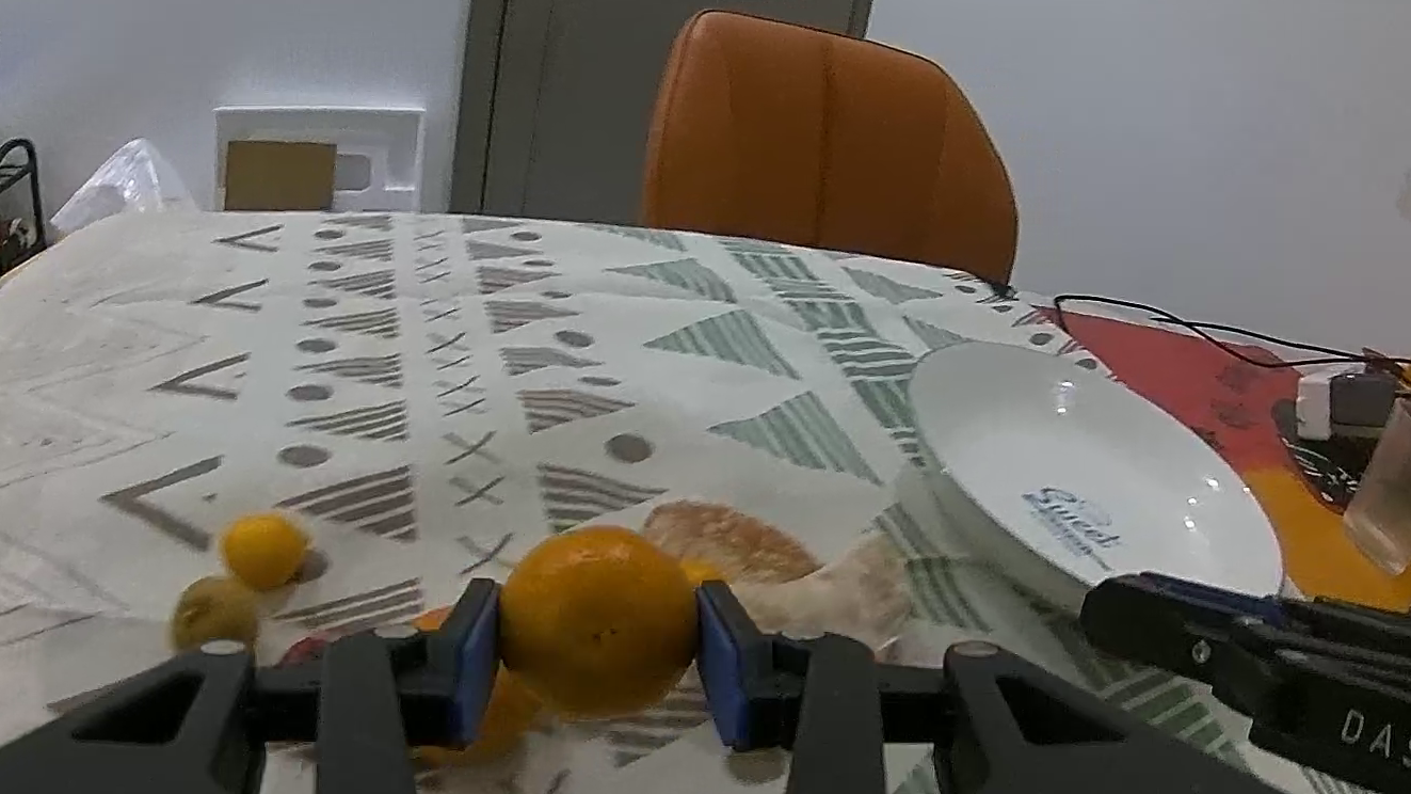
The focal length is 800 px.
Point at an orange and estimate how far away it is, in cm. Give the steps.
Location: (600, 619)
Edges: (598, 526), (598, 716)
Size in pixels = 716 - 526 = 190 px
Real size ≈ 3.4 cm
Distance = focal length * real size / size in pixels = 800 * 3.4 / 190 = 14.3 cm
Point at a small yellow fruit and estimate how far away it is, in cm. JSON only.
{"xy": [263, 546], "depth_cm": 22.6}
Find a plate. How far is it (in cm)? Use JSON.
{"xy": [1075, 485], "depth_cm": 34.7}
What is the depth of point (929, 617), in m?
0.261
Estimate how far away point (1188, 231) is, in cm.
84.6
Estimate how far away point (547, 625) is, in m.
0.132
